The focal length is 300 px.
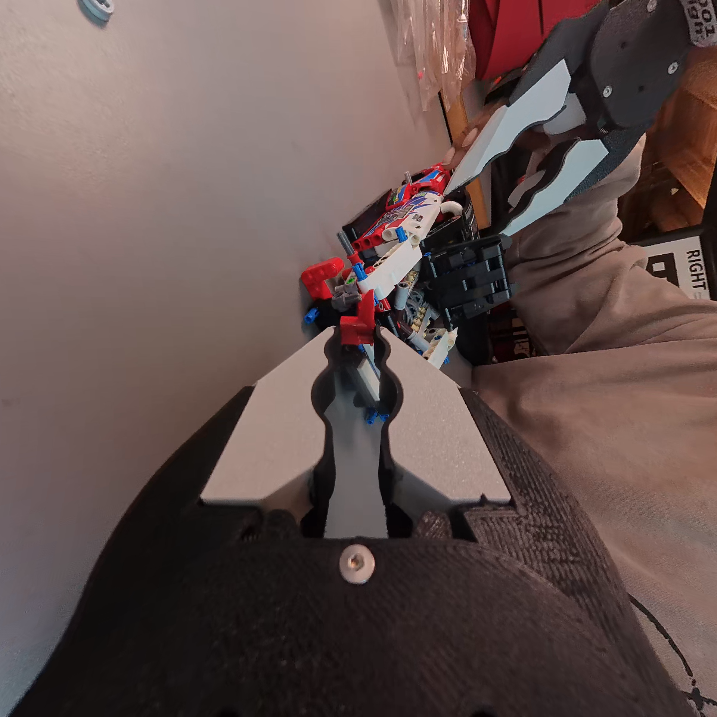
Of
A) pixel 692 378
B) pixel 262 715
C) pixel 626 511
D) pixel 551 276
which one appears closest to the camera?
pixel 262 715

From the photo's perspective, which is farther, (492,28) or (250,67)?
(492,28)

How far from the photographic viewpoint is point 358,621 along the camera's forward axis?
4.4 centimetres

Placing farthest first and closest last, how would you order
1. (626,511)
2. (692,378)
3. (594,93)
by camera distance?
(692,378) → (626,511) → (594,93)

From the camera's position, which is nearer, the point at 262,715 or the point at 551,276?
the point at 262,715

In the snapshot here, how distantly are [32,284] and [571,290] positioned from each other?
51.9 cm

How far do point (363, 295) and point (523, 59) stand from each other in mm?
970

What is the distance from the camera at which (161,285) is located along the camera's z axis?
3.98 inches

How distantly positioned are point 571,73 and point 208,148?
24.5cm

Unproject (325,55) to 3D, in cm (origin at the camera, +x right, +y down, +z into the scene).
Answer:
(-2.3, -21.1, 20.9)

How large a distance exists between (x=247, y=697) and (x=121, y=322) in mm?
94

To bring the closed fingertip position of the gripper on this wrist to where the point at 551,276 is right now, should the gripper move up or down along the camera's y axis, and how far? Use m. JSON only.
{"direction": "up", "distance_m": 0.103}

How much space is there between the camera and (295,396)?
0.091 metres

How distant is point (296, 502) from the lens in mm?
68

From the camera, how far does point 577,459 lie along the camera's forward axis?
0.297 metres

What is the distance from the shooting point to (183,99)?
0.116 m

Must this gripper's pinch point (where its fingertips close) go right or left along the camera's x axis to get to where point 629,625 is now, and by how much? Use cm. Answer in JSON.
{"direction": "right", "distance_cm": 4.2}

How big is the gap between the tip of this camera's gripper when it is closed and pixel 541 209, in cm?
20.1

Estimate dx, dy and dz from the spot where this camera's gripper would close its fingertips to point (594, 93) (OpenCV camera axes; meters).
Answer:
(0.163, -0.169, 0.055)

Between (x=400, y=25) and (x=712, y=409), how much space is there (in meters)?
0.495

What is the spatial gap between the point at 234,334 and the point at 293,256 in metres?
0.059

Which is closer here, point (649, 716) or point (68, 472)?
point (649, 716)

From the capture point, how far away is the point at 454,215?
0.221 meters

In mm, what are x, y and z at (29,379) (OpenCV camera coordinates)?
(-80, 5, 73)

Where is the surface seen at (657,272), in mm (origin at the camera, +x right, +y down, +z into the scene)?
(701, -203, 706)

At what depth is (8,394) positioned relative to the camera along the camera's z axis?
70 mm

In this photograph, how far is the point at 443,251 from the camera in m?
0.195
